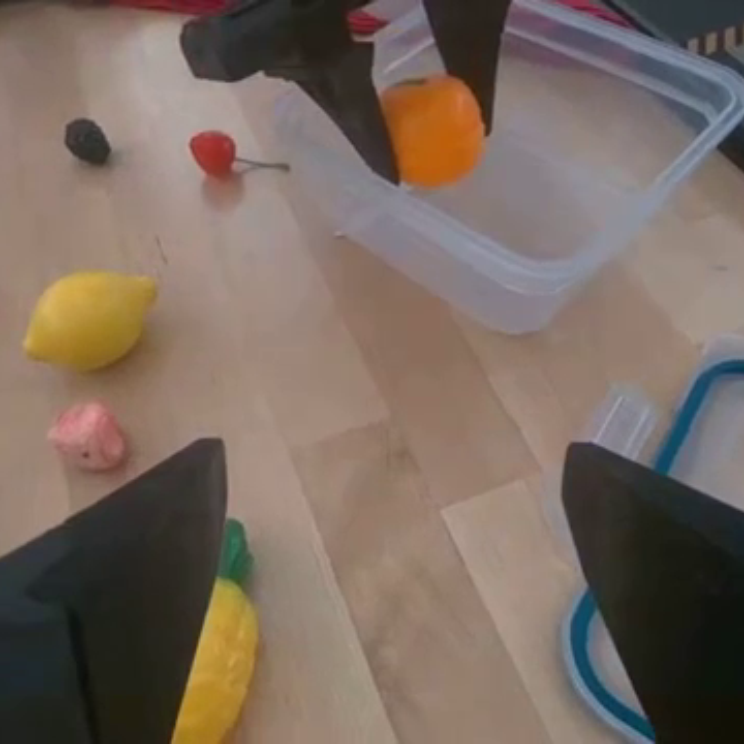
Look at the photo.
<question>Could you estimate how far the lemon is from the fingertips of the gripper? Measure in cm. Digits only.</question>
<answer>22.3</answer>
